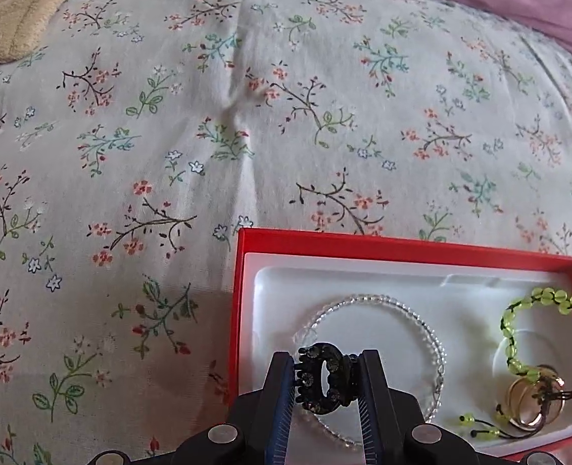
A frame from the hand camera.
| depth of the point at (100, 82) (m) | 0.25 |
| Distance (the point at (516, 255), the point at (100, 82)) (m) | 0.30 |
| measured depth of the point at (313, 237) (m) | 0.14 |
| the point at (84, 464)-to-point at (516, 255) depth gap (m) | 0.03 |
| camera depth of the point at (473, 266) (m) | 0.16 |
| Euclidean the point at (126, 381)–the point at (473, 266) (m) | 0.17 |
